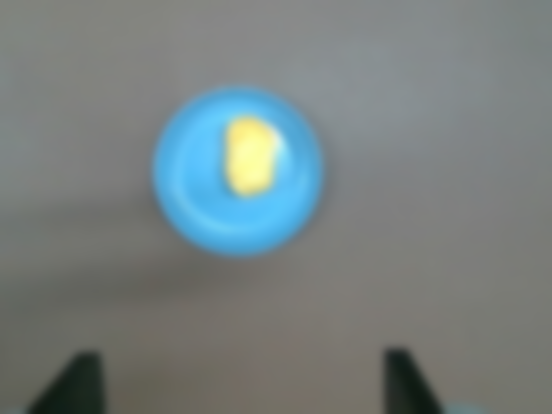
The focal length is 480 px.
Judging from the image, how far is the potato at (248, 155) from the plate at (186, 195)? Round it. Straight-line distance, the potato at (248, 155) to the plate at (186, 195): 4 inches.
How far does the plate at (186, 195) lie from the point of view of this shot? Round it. The depth of the plate at (186, 195) is 23 inches.
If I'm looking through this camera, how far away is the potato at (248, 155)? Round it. From the lens, the potato at (248, 155) is about 21 inches away.
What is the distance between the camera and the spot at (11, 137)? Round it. By my estimate, the spot at (11, 137) is 22 inches from the camera.
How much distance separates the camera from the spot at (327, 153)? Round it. In camera coordinates, the spot at (327, 153) has a depth of 23 inches.
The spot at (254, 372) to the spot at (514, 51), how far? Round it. Measured in 3D, the distance from the spot at (254, 372) to the spot at (514, 51) is 20 inches.
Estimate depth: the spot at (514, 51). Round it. Seen from the camera, the spot at (514, 51) lies at a depth of 22 inches.
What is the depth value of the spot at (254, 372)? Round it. Seen from the camera, the spot at (254, 372) lies at a depth of 24 inches.
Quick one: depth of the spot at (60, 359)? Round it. In camera coordinates, the spot at (60, 359) has a depth of 24 inches.
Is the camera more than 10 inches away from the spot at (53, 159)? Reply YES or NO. YES.
